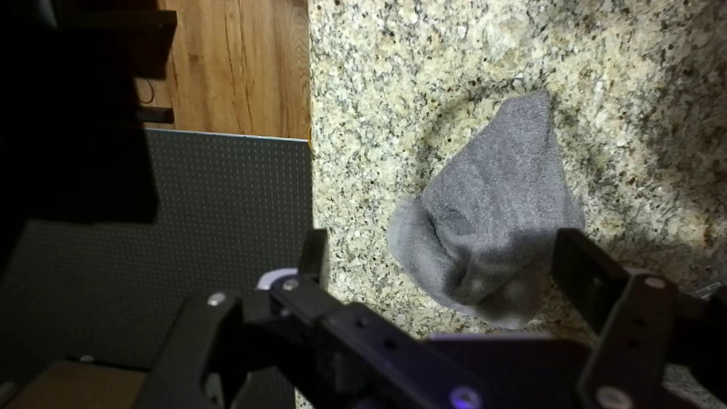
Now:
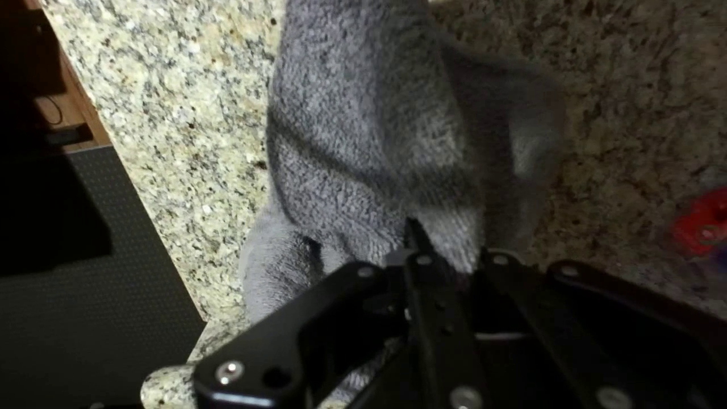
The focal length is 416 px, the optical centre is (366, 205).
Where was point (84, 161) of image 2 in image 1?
[158, 139]
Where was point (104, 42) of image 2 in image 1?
[342, 123]
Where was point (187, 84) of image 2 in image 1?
[382, 157]
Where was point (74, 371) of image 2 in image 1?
[78, 320]
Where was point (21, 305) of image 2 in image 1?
[52, 249]
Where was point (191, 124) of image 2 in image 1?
[373, 180]
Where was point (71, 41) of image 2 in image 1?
[322, 117]
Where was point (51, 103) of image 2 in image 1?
[148, 84]
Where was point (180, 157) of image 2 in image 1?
[356, 197]
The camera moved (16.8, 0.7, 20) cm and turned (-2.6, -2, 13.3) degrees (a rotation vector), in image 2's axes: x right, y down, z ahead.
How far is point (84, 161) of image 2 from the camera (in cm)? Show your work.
In image 1: (158, 139)
Lens distortion: small
With the camera's turn undone = (158, 139) rotated by (2.6, 2, -13.3) degrees = (163, 169)
Disparity in x = 163 − 84 = 79 px
Pixels from centre = 163 − 366 = -203 px
Depth = (focal length × move right − pixels from centre × move ahead) ÷ disparity = (416 × 16.8 − (-203) × 20) ÷ 79 = (6988.8 − (-4060)) ÷ 79 = 11048.8 ÷ 79 = 139.9 cm
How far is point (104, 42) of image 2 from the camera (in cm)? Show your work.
In image 1: (342, 123)
Lens distortion: small
With the camera's turn undone = (342, 123) rotated by (2.6, 2, -13.3) degrees = (336, 110)
Disparity in x = 336 − 104 = 232 px
Pixels from centre = 336 − 366 = -30 px
Depth = (focal length × move right − pixels from centre × move ahead) ÷ disparity = (416 × 16.8 − (-30) × 20) ÷ 232 = (6988.8 − (-600)) ÷ 232 = 7588.8 ÷ 232 = 32.7 cm
